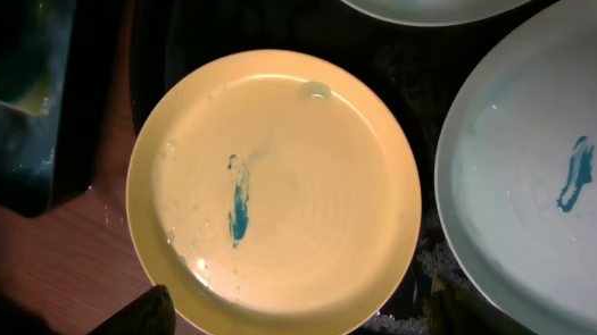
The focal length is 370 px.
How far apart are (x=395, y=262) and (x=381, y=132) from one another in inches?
3.01

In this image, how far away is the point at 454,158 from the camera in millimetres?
210

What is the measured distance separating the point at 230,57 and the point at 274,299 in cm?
15.7

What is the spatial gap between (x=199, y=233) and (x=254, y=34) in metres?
0.137

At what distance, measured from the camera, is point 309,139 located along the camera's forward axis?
9.14 inches

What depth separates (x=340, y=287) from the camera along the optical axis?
23.0cm

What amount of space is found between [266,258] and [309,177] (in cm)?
6.1

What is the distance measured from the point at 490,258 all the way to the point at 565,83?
100 millimetres

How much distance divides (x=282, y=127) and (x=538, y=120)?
142mm

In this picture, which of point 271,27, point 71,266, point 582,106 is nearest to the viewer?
point 582,106

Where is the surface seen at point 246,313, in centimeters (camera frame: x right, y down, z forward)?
(-3.5, 9.8, 24.4)

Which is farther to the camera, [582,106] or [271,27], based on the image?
[271,27]

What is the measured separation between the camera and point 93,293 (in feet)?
1.022

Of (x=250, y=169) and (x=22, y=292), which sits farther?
(x=22, y=292)

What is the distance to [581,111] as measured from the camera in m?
0.190

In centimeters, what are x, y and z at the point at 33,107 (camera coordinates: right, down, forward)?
(-22.0, -5.0, 30.0)

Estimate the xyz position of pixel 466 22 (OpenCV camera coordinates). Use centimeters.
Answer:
(8.8, -7.6, 19.6)

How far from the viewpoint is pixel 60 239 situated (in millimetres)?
314

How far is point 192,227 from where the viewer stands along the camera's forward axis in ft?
0.820

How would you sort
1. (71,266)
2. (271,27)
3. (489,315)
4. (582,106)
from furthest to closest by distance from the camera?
(71,266)
(271,27)
(582,106)
(489,315)

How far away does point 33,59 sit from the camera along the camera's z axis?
0.292 metres

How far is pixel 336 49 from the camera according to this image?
0.225m

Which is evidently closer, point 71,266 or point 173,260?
point 173,260
